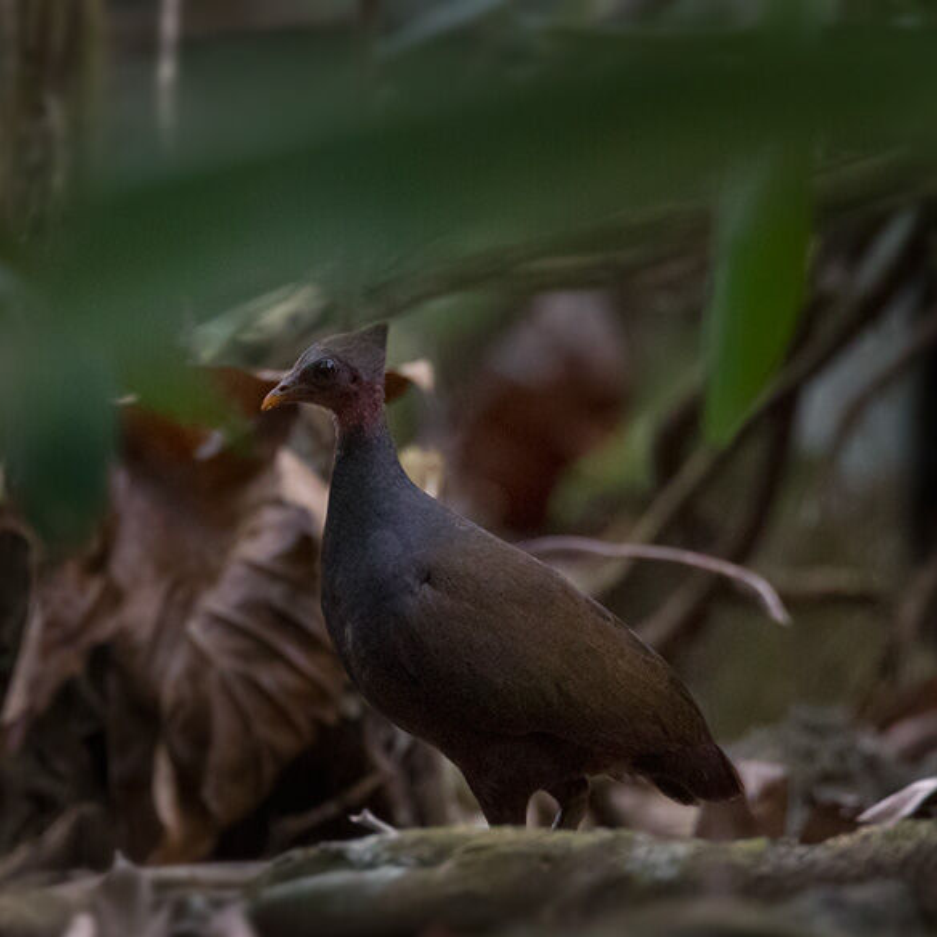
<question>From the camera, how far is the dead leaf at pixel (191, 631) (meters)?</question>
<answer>1.87 meters</answer>
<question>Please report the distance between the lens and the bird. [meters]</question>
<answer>1.51 meters</answer>
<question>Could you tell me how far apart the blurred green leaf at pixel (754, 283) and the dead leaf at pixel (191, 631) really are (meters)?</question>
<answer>0.86 meters</answer>
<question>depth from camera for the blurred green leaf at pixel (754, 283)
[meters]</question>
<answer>1.07 meters</answer>
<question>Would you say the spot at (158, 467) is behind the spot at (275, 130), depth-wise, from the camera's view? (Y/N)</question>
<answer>Y</answer>
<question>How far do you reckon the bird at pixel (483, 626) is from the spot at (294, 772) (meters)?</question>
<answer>0.43 meters</answer>
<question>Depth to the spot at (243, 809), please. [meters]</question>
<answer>1.84 meters</answer>
